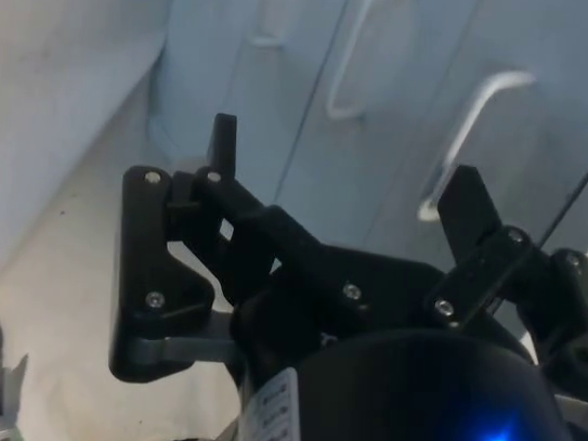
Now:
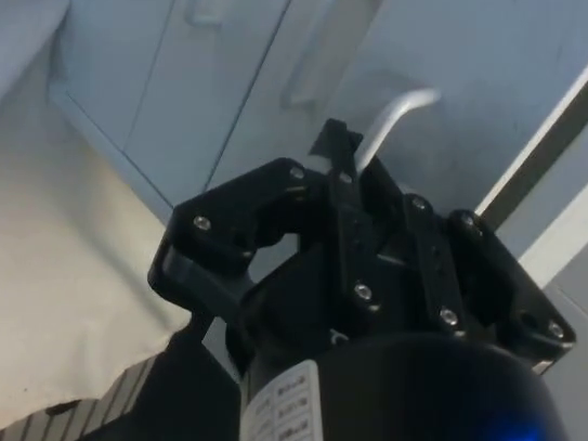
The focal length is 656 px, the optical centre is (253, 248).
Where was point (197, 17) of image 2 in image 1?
[261, 41]
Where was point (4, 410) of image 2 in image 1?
[120, 440]
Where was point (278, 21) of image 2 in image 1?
[333, 36]
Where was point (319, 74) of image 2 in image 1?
[369, 85]
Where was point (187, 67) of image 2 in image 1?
[256, 92]
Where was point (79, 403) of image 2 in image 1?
out of view
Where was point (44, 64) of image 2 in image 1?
[143, 101]
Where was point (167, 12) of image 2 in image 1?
[240, 40]
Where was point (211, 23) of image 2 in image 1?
[275, 45]
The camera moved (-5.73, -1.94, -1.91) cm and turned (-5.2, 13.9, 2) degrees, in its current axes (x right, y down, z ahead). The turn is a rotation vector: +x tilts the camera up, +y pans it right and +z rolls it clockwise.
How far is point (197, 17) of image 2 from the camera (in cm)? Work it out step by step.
Same point in image 1: (261, 41)
Lens distortion: small
With the camera's turn undone = (261, 41) rotated by (5.2, -13.9, -2) degrees = (88, -31)
Shift in x = 88 - 197 = -109 px
Pixels from centre = 88 - 253 = -165 px
Depth = (focal length * move right - pixels from centre * move ahead) / shift = (656 * (-5.73) - (-165) * (-1.91)) / (-109) = (-3758.88 - 315.15) / (-109) = -4074.03 / (-109) = 37.4 cm
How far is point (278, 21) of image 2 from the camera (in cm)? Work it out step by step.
Same point in image 1: (333, 36)
Lens distortion: small
With the camera's turn undone = (333, 36) rotated by (5.2, -13.9, -2) degrees = (164, -32)
Shift in x = 164 - 278 = -114 px
Pixels from centre = 164 - 253 = -89 px
Depth = (focal length * move right - pixels from centre * move ahead) / shift = (656 * (-5.73) - (-89) * (-1.91)) / (-114) = (-3758.88 - 169.99) / (-114) = -3928.87 / (-114) = 34.5 cm
